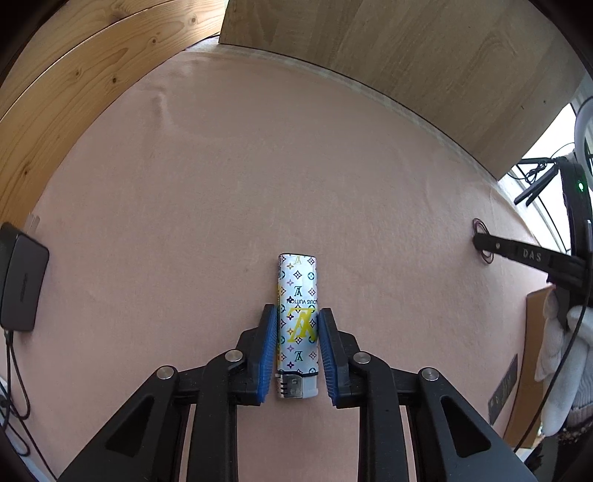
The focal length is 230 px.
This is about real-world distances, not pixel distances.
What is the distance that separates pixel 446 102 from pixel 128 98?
44.1 cm

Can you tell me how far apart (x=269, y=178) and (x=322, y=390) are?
0.147m

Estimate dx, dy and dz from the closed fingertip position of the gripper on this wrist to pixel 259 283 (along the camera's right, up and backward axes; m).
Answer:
(-0.021, 0.015, -0.002)

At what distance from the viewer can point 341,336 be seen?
0.299 ft

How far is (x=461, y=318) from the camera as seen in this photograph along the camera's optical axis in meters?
0.165

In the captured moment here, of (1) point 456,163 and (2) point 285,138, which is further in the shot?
(1) point 456,163

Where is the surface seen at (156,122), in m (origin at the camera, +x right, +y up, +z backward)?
(-0.123, 0.112, -0.151)

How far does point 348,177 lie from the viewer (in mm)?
178

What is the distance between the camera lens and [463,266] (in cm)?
18.6

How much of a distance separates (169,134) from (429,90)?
37.1 cm

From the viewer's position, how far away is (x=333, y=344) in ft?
0.281

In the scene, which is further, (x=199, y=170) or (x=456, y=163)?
(x=456, y=163)

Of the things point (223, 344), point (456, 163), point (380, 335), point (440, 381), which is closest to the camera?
point (440, 381)

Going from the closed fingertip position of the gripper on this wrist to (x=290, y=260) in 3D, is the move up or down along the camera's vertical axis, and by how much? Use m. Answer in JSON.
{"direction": "up", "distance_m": 0.028}

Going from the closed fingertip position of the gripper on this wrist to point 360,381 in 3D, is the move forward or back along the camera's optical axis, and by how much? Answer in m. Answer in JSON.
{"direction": "back", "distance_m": 0.063}

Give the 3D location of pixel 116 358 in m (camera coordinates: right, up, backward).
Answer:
(-0.111, -0.067, -0.095)

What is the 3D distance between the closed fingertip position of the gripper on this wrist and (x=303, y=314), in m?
0.014

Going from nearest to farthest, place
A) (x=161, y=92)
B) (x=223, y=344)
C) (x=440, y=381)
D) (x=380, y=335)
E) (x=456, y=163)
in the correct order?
(x=440, y=381)
(x=223, y=344)
(x=380, y=335)
(x=161, y=92)
(x=456, y=163)

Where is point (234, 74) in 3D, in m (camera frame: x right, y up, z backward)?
(-0.070, 0.197, -0.195)

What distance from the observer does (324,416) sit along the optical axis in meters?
0.114

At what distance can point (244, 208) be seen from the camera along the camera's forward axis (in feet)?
0.476

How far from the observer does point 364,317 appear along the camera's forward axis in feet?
0.464

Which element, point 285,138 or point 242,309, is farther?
point 285,138

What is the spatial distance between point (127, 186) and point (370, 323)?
19.6 cm

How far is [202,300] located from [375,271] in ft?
0.377

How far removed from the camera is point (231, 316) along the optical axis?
12.1cm

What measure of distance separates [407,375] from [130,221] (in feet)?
0.565
